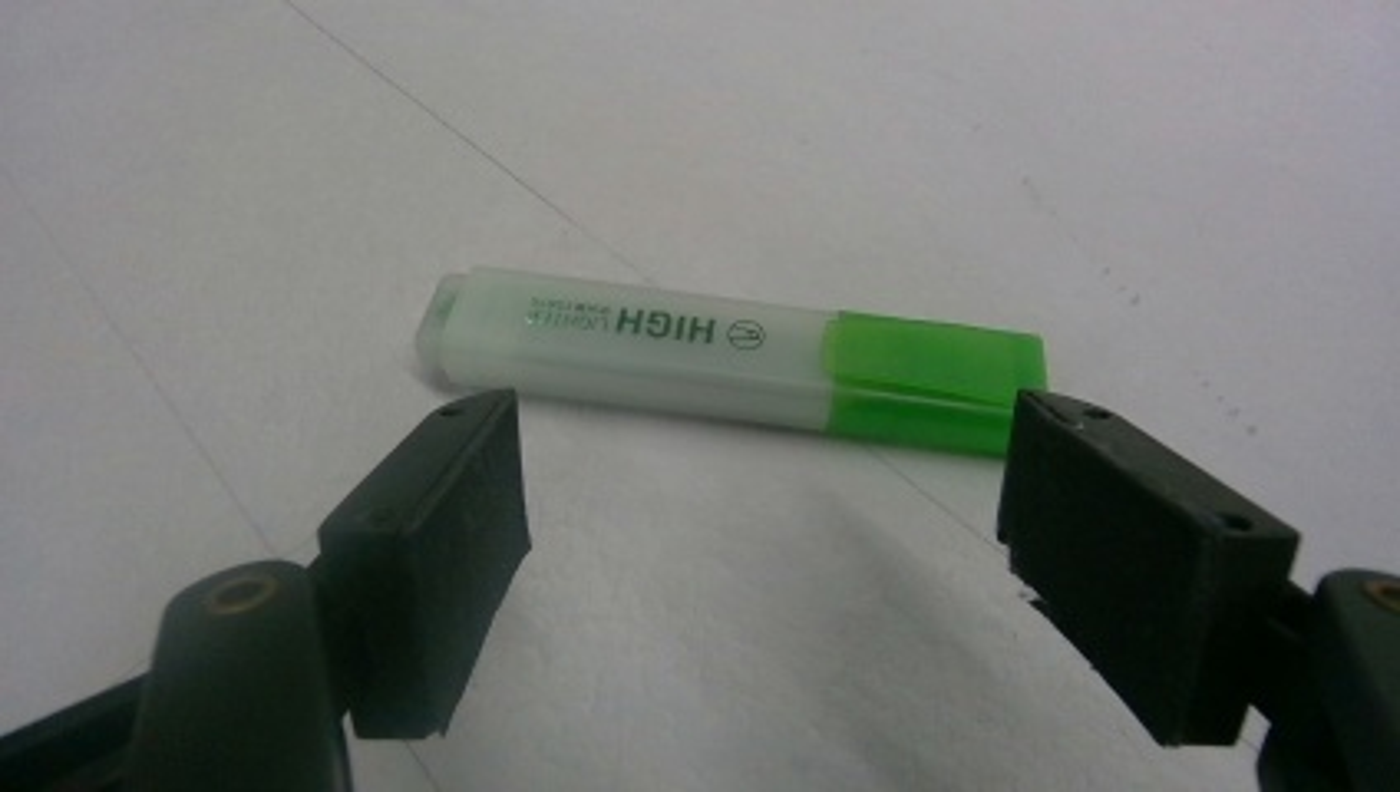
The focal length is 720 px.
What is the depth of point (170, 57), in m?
0.213
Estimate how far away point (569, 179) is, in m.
0.182
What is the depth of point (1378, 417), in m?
0.146
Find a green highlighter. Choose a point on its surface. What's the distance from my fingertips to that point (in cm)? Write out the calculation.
Where the fingertips would meet: pixel (755, 437), depth ≈ 11.2 cm
Green highlighter: pixel (837, 371), depth ≈ 13.5 cm
Ahead = object depth − fingertip depth = 13.5 − 11.2 = 2.3 cm
Right of the fingertips ≈ 1.7 cm
Down from the fingertips ≈ -1.1 cm
Distance = √(ahead² + right² + down²) = √(2.3² + 1.7² + (-1.1)²) = 3.1 cm
